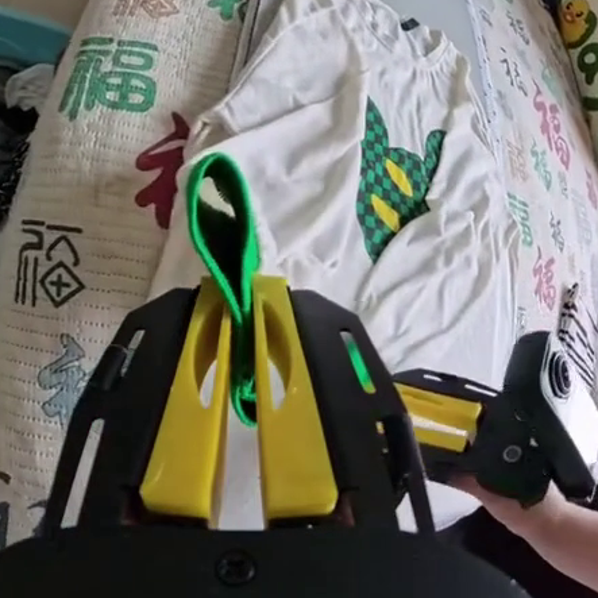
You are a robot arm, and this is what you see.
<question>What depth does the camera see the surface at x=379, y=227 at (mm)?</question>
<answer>382 mm.</answer>
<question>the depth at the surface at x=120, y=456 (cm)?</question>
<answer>6.5 cm.</answer>
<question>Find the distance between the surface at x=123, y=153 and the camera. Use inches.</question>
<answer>10.5 in.</answer>
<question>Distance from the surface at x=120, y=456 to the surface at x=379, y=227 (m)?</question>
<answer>0.353 m.</answer>
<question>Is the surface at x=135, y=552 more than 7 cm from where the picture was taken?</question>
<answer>No.</answer>
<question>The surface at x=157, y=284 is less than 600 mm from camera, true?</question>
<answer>Yes.</answer>
